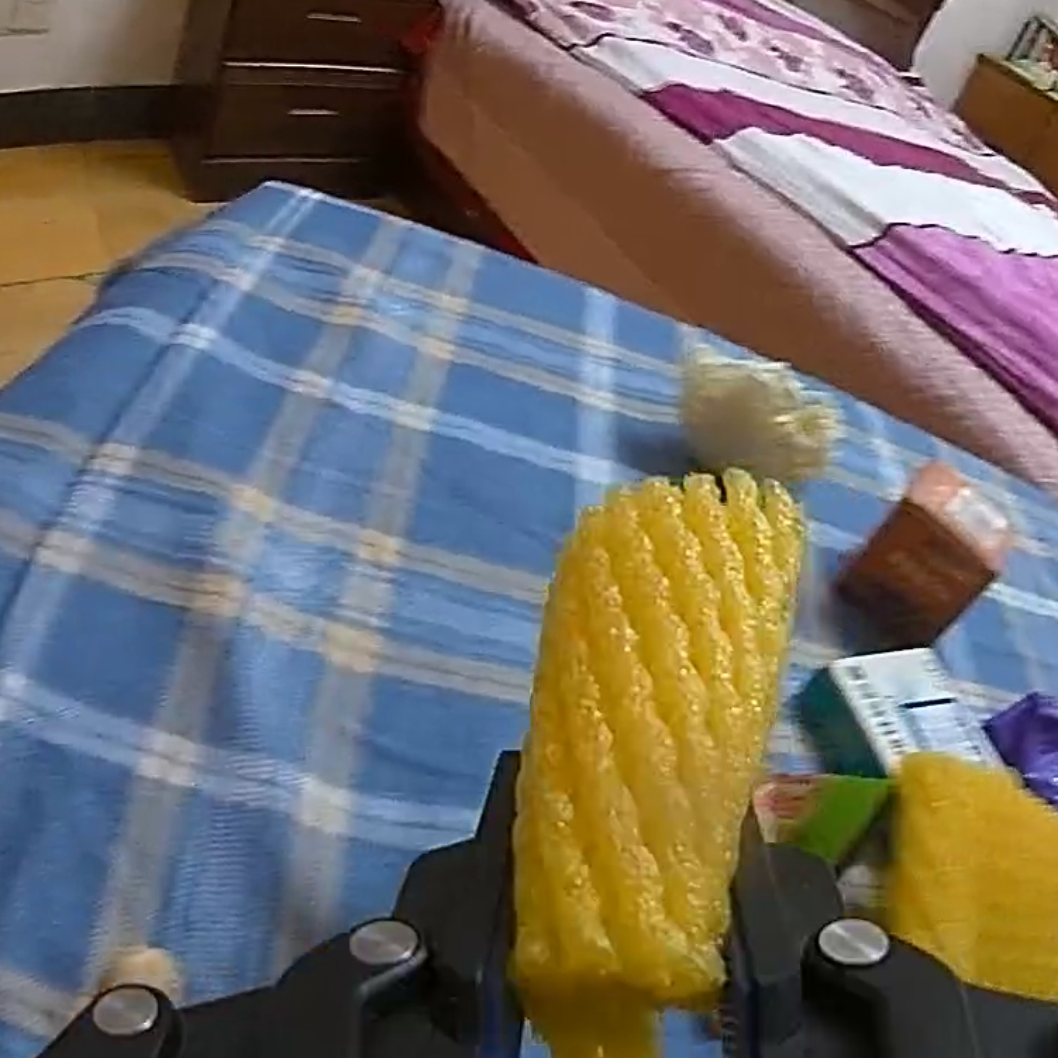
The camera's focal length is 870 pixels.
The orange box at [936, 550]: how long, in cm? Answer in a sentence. The longest side of the orange box at [936, 550] is approximately 6.3 centimeters.
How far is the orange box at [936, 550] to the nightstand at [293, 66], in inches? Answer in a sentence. A straight line from the orange box at [936, 550] to the nightstand at [293, 66] would be 59.6 inches long.
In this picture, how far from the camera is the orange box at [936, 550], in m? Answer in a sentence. Seen from the camera, the orange box at [936, 550] lies at a depth of 0.290 meters.
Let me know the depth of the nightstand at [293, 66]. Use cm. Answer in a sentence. The nightstand at [293, 66] has a depth from the camera of 129.2 centimeters.
